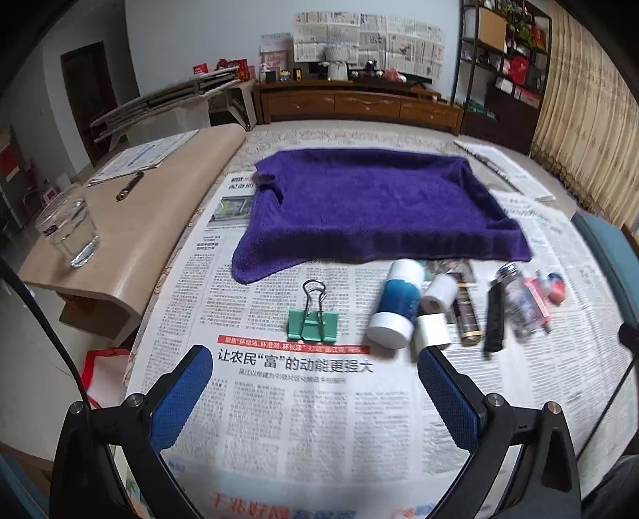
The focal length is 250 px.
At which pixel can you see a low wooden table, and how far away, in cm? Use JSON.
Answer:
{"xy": [132, 232], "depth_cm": 24.4}

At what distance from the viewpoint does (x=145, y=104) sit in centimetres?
83.8

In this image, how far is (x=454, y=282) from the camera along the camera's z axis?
20.4 centimetres

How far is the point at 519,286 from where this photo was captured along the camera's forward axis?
0.200m

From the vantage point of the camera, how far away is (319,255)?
0.835 feet

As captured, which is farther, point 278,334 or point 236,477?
point 278,334

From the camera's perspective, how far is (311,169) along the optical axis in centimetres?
36.7

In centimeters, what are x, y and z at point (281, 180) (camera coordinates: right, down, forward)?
(-4.9, -14.0, 33.3)

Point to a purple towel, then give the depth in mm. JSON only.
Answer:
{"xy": [372, 208], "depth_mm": 307}

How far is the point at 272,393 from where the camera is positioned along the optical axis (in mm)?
177

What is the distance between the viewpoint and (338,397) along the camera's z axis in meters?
0.174

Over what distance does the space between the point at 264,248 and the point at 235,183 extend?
0.661 ft

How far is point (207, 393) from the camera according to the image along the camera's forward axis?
0.575 ft

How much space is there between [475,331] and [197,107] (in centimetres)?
159.3

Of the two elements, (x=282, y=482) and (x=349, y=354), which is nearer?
(x=282, y=482)

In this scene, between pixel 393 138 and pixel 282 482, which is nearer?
pixel 282 482

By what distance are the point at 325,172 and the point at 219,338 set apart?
0.294 meters

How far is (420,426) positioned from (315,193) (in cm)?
30.6

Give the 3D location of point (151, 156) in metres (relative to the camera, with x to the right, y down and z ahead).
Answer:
(-0.358, -0.264, 0.398)
